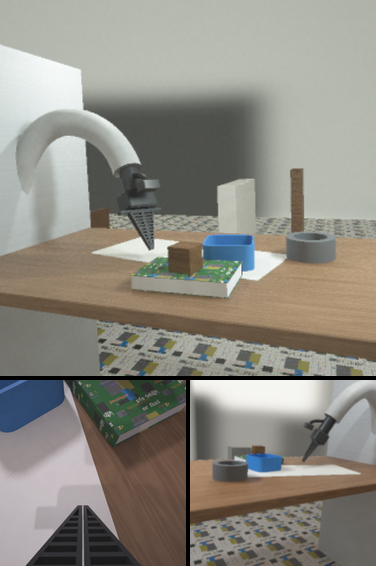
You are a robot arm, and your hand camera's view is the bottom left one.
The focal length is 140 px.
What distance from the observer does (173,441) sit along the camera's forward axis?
0.205m

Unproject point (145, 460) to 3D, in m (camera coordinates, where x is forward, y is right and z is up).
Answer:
(0.190, 0.068, 0.017)

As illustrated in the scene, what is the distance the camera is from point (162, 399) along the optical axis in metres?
0.187

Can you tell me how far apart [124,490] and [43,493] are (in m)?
0.096

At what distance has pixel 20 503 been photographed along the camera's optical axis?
151 millimetres

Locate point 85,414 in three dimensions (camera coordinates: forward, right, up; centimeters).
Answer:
(20.3, -1.1, 8.4)

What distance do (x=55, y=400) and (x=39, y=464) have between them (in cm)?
9.1

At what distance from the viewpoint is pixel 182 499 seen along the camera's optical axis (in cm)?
17.9

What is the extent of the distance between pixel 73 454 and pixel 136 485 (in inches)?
3.43

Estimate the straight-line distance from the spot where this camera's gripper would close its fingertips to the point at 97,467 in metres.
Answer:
0.063

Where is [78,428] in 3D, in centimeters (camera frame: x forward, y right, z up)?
(19.1, -2.0, 6.1)

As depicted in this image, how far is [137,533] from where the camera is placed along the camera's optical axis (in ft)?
0.523

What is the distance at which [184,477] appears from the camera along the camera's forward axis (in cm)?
18.9

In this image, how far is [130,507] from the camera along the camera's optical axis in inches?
6.61

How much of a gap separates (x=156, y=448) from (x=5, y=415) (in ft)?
0.635

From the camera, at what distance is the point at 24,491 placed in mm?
156

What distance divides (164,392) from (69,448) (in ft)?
0.473

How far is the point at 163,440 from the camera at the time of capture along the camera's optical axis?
0.669 feet

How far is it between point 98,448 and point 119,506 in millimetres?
79
